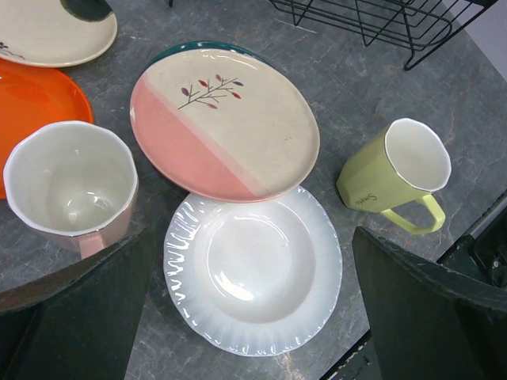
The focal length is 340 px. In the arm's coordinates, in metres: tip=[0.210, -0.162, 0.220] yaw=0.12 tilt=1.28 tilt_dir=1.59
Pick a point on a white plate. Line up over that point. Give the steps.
White plate: pixel (253, 268)
Spot straight below the gripper: (195, 283)
Error right in the image ≈ 0.062 m
Error up in the image ≈ 0.020 m
Image right, in the arm's axes = (cos(yaw), sin(yaw)) = (cos(0.12), sin(0.12)) = (0.993, 0.120)
Image up, in the arm's axes = (-sin(yaw), cos(yaw)) = (-0.120, 0.993)
Move = error right × image right + error up × image up = 0.062 × (0.993, 0.120) + 0.020 × (-0.120, 0.993) = (0.059, 0.027) m
Goal = tip + move = (0.210, -0.162) + (0.059, 0.027) = (0.269, -0.135) m
Length of the move = √(0.059² + 0.027²) = 0.065 m
Lined up already (within 0.02 m)? 0.065 ≥ 0.02, so no
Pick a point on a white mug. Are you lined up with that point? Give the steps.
White mug: pixel (69, 170)
Spot straight below the gripper: (195, 283)
Error right in the image ≈ -0.114 m
Error up in the image ≈ 0.084 m
Image right, in the arm's axes = (cos(yaw), sin(yaw)) = (cos(0.12), sin(0.12)) = (0.993, 0.120)
Image up, in the arm's axes = (-sin(yaw), cos(yaw)) = (-0.120, 0.993)
Move = error right × image right + error up × image up = -0.114 × (0.993, 0.120) + 0.084 × (-0.120, 0.993) = (-0.123, 0.070) m
Goal = tip + move = (0.210, -0.162) + (-0.123, 0.070) = (0.087, -0.092) m
Length of the move = √((-0.123)² + 0.070²) = 0.142 m
Lined up (within 0.02 m)? 0.142 ≥ 0.02, so no
